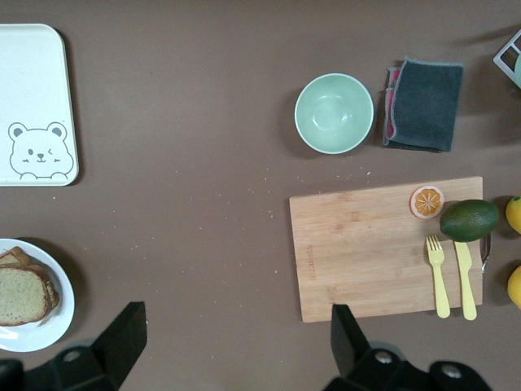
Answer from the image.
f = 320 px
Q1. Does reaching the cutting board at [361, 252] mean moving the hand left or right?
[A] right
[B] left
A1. A

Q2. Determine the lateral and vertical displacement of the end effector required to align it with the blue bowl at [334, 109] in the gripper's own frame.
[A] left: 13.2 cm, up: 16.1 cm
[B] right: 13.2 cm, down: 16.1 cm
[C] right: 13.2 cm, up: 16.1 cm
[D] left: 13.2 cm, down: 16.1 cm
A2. C

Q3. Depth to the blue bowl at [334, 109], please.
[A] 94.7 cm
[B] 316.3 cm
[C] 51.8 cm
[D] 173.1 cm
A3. C

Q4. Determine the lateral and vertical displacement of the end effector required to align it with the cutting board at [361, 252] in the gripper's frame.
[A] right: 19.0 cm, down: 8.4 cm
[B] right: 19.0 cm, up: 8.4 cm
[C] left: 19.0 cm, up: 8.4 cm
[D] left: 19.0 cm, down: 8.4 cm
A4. A

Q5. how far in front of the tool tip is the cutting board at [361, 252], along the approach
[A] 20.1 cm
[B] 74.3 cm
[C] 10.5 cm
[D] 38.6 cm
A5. D

